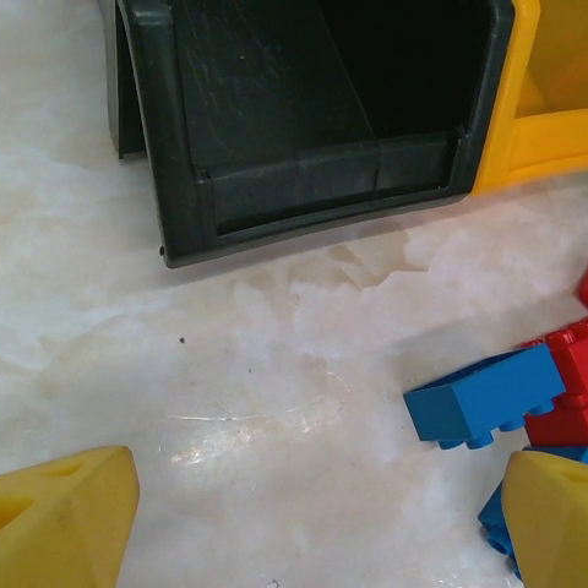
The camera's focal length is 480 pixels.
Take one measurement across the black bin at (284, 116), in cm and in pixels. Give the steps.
Physical span: about 13.0 cm
Opposite edges: (112, 133), (485, 133)
Span in the image = 485 - 112 = 373 px
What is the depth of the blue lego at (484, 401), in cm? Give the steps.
Physical span: about 5.6 cm
Opposite edges: (416, 431), (557, 371)
Span in the image = sqrt((557 - 416)^2 + (431 - 371)^2) = 153 px
Depth = focal length * physical span / span in the image = 480 * 5.6 / 153 = 17.6 cm
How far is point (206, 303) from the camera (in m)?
0.170
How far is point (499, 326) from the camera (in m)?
0.215
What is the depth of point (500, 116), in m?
0.173
